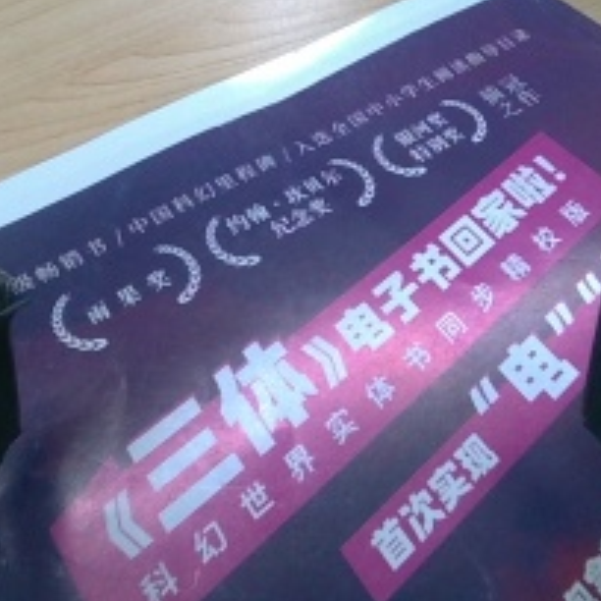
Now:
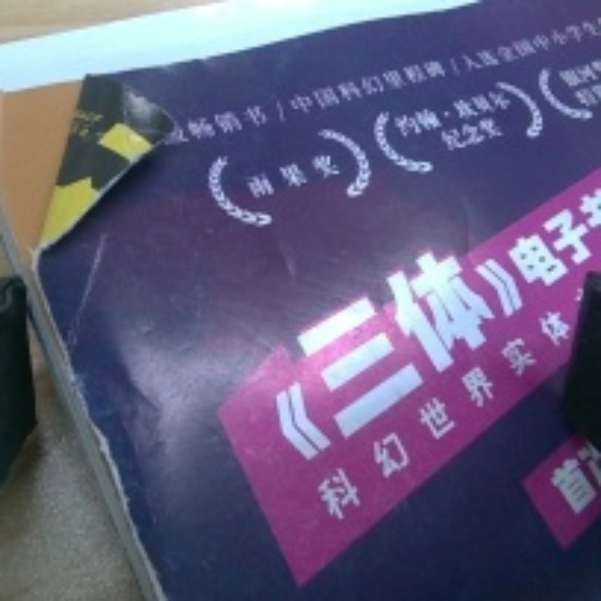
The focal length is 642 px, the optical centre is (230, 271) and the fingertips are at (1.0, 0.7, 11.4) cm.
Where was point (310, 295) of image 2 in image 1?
[141, 405]
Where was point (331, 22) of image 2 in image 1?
[168, 141]
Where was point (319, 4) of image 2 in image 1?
[163, 124]
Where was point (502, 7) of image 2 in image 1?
[335, 84]
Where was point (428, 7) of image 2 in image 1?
[263, 102]
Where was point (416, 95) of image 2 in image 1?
[247, 192]
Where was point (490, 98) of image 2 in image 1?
[322, 178]
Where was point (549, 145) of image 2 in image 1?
[381, 211]
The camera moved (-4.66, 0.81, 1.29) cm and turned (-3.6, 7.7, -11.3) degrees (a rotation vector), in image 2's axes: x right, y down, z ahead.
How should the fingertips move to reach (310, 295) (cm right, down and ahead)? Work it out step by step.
In image 1: (141, 405)
Lens distortion: small
Without the rotation = (141, 405) rotated by (3.6, -7.7, 11.3) degrees = (31, 338)
Disparity in x = 31 − 310 = -279 px
Pixels from centre = 31 − 230 = -199 px
Depth = (focal length × move right − pixels from centre × move ahead) / disparity = (642 × (-4.66) − (-199) × 1.29) / (-279) = (-2991.72 − (-256.71)) / (-279) = -2735.01 / (-279) = 9.8 cm
Right of the camera = (x − centre x) × depth / focal length = (310 − 230) × 9.8 / 642 = 1.2 cm
Down from the camera = (y − centre y) × depth / focal length = (295 − 271) × 9.8 / 642 = 0.4 cm
Offset = (right, down, depth) − fingertips = (1.2, 0.4, 9.8) − (1.0, 0.7, 11.4) = (0.2, -0.3, -1.6) cm
Would the fingertips close on that exact spot? yes
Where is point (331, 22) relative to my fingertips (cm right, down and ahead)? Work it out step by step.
In image 1: (168, 141)
Lens distortion: small
Without the rotation = (168, 141) rotated by (3.6, -7.7, 11.3) degrees = (110, 77)
Disparity in x = 110 − 331 = -221 px
Pixels from centre = 110 − 230 = -120 px
Depth = (focal length × move right − pixels from centre × move ahead) / disparity = (642 × (-4.66) − (-120) × 1.29) / (-221) = (-2991.72 − (-154.8)) / (-221) = -2836.92 / (-221) = 12.8 cm
Right of the camera = (x − centre x) × depth / focal length = (331 − 230) × 12.8 / 642 = 2.0 cm
Down from the camera = (y − centre y) × depth / focal length = (22 − 271) × 12.8 / 642 = -5.0 cm
Offset = (right, down, depth) − fingertips = (2.0, -5.0, 12.8) − (1.0, 0.7, 11.4) = (1.0, -5.7, 1.4) cm
Would the fingertips close on that exact spot? no
